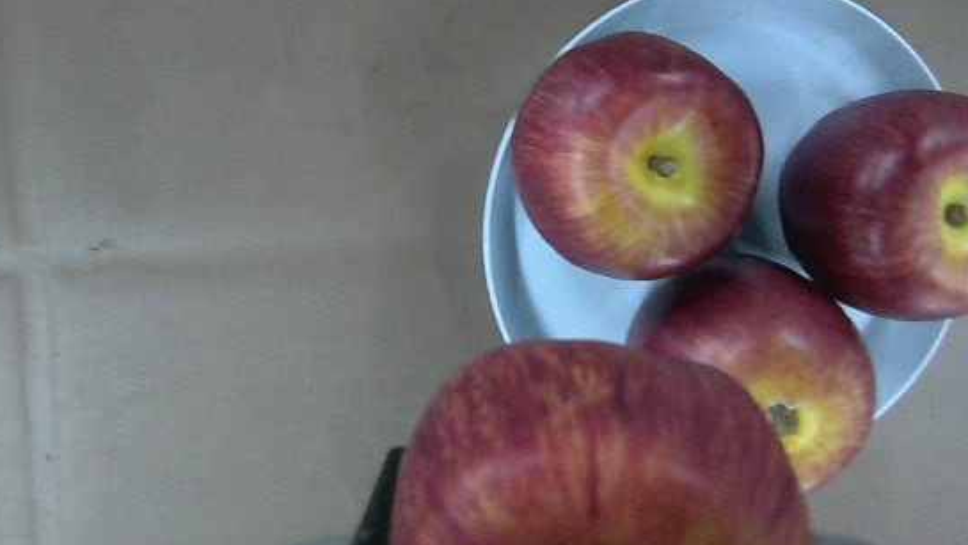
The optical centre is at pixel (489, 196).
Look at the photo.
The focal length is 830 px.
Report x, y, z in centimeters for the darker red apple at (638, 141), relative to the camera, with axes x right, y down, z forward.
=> (4.3, -1.6, 23.6)
